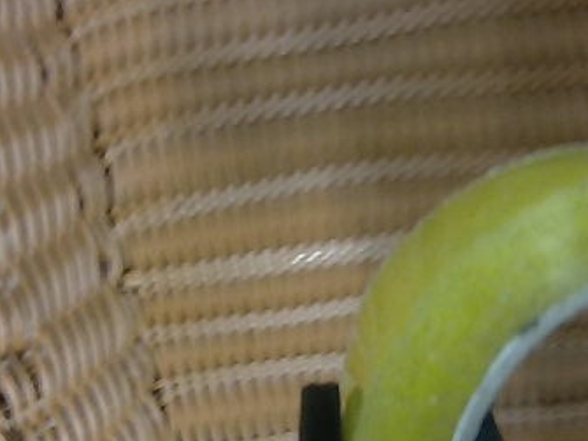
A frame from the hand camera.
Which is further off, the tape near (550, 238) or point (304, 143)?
Point (304, 143).

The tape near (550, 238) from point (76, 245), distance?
15.0 centimeters.

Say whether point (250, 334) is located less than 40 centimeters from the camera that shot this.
Yes.

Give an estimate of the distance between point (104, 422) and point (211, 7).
11.8 centimeters.

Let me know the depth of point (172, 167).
24.1 centimeters.

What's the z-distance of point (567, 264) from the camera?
11.4 centimeters.

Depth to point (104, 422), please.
22.9 centimeters.

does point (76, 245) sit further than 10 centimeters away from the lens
Yes.

